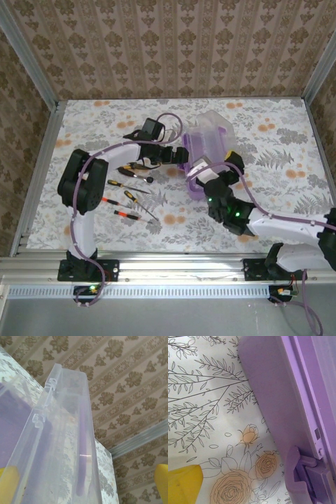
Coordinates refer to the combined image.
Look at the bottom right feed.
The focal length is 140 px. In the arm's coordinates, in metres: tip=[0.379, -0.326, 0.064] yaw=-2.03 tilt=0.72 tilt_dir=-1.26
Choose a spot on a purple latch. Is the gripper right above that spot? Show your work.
Purple latch: pixel (299, 476)
Going straight down, the gripper lands at: (270, 470)
Error right in the picture ≈ 0.019 m
Error up in the picture ≈ -0.005 m
Picture right, in the arm's axes = (cos(yaw), sin(yaw)) = (cos(-2.03), sin(-2.03)) = (-0.443, -0.896)
Picture up, in the arm's axes = (-sin(yaw), cos(yaw)) = (0.896, -0.443)
Move = error right × picture right + error up × picture up = 0.019 × (-0.443, -0.896) + (-0.005) × (0.896, -0.443) = (-0.013, -0.015) m
New position = tip + move = (0.379, -0.326) + (-0.013, -0.015) = (0.366, -0.341) m
Length of the move = √((-0.013)² + (-0.015)²) = 0.01985 m
Lined up (within 0.02 m)? 0.01985 < 0.02, so yes
